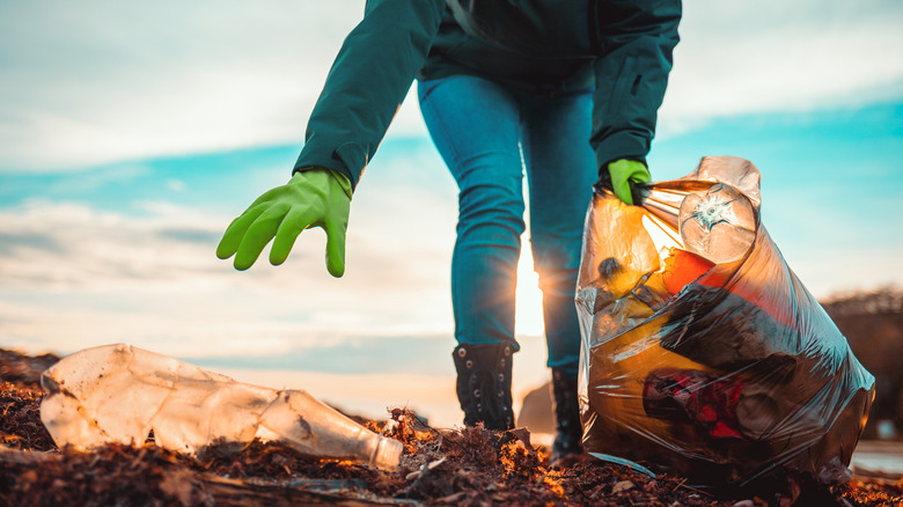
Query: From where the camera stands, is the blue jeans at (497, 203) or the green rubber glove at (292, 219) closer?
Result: green rubber glove
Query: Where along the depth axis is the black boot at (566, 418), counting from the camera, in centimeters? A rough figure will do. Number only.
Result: 152
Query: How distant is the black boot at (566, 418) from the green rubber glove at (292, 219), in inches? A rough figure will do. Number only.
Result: 31
